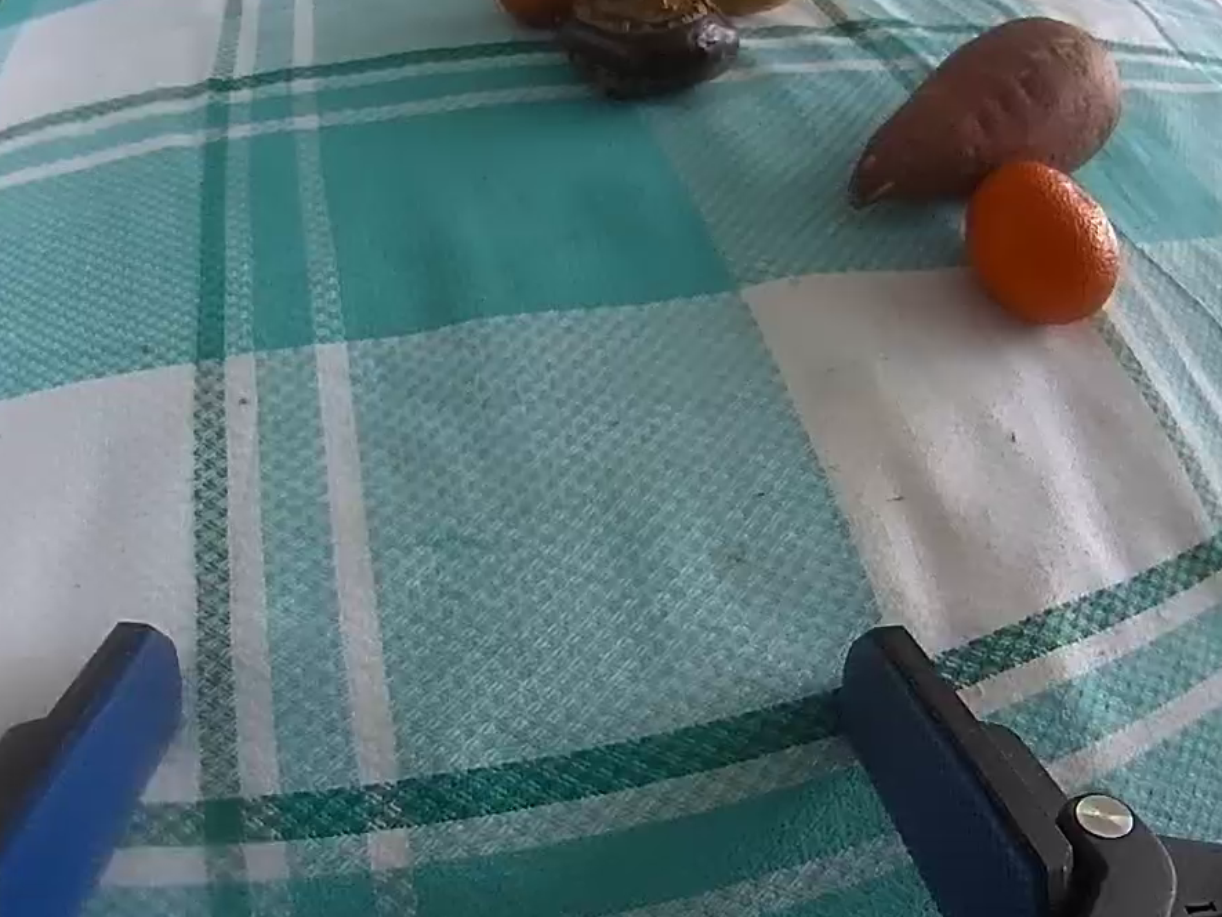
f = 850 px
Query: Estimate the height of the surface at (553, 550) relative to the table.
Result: 0.000 meters.
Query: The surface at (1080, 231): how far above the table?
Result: 0.023 meters.
